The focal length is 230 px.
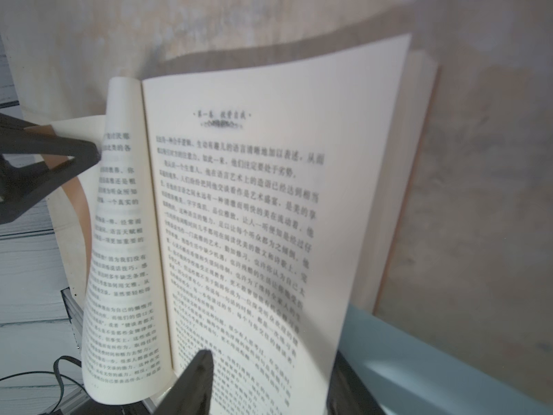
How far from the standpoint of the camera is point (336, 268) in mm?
82

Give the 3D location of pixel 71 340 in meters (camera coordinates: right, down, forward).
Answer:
(-0.474, 0.285, 0.501)

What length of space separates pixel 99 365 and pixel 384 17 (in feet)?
0.828

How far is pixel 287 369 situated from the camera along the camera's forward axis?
0.102 meters

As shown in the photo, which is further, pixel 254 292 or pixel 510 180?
pixel 254 292

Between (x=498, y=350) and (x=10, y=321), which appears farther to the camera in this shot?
(x=10, y=321)

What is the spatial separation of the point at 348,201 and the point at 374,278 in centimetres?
3.2

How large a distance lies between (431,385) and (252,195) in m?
0.094

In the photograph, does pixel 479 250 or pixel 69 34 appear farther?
pixel 69 34

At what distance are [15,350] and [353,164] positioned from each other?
28.26 inches

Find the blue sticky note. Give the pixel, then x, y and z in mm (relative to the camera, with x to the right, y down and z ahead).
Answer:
(423, 359), at (53, 51, 84)

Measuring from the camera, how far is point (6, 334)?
41.9 cm

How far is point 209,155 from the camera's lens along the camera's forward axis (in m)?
0.112

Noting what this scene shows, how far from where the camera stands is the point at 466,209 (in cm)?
7.1

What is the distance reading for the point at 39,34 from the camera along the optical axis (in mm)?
246

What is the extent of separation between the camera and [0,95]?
36.8 cm

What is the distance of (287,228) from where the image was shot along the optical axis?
9.1 cm

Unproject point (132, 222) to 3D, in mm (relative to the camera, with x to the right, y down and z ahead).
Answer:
(-94, 9, 146)
